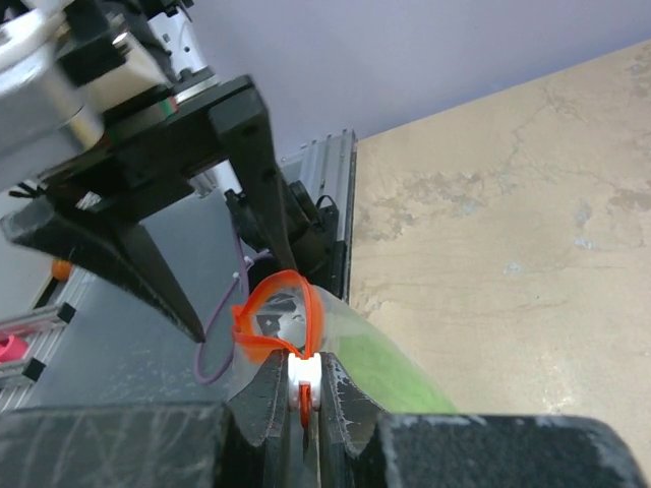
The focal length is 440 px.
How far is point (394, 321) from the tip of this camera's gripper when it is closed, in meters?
0.34

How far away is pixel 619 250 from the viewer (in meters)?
0.42

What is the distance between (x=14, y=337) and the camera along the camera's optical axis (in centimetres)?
76.2

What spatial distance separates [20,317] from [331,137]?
0.65 metres

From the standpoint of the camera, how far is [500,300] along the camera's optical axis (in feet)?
1.42

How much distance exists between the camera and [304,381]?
11.5 cm

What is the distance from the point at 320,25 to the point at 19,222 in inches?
23.14

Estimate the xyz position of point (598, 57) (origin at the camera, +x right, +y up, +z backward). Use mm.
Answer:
(381, 260, -624)

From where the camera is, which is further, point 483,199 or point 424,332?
point 483,199

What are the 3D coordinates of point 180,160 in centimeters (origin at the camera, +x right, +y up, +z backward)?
(-6.6, 3.8, -19.8)

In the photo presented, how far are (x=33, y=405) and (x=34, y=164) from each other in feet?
2.21

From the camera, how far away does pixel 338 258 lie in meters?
0.56

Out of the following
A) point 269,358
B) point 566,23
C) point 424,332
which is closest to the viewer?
point 269,358

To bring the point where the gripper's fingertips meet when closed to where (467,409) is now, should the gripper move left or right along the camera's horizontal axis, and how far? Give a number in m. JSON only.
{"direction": "right", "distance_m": 0.128}

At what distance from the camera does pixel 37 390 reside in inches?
25.44

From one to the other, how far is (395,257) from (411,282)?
0.152 feet

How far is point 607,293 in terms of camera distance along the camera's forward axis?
0.39m

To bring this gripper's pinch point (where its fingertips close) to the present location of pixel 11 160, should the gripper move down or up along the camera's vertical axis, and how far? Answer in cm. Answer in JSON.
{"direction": "up", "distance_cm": 6.0}

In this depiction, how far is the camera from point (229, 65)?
703 mm

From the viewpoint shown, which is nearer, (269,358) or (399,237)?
(269,358)

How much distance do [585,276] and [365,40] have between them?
45.0 cm

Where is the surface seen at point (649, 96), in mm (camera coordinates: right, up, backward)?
(385, 176, -533)

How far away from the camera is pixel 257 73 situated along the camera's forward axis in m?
0.71

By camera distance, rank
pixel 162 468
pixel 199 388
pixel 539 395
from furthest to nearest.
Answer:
pixel 199 388 > pixel 539 395 > pixel 162 468

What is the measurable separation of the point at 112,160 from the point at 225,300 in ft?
1.40

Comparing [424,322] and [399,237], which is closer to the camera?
[424,322]

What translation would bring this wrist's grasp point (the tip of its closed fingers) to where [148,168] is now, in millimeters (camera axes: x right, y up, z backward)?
(-71, 71, -45)
